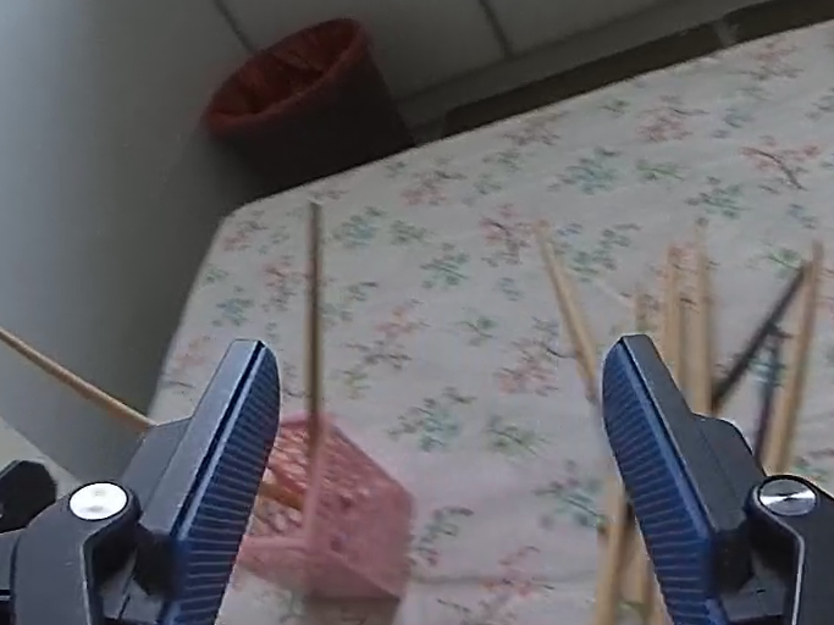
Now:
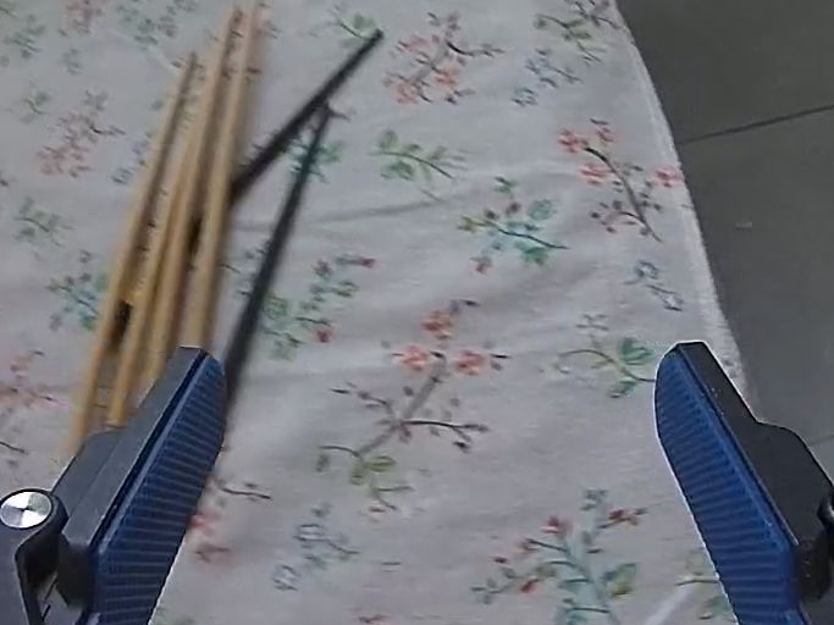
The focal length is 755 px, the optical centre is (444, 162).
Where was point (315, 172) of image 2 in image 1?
[780, 385]
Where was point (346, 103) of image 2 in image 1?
[792, 325]
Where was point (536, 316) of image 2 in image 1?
out of view
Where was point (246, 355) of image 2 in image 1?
hidden
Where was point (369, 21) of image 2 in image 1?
[795, 253]
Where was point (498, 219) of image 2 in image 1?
out of view
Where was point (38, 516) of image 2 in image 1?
on the gripper
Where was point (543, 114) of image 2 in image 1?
out of view
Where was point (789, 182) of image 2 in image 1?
out of view
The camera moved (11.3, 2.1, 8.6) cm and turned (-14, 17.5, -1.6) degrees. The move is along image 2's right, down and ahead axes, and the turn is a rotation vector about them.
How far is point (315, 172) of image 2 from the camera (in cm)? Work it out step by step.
Match in image 1: (780, 385)
Lens distortion: too large to triangulate
Depth ≈ 32.8 cm
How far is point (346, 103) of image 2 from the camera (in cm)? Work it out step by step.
Match in image 1: (792, 325)
Lens distortion: too large to triangulate
Depth ≈ 34.7 cm
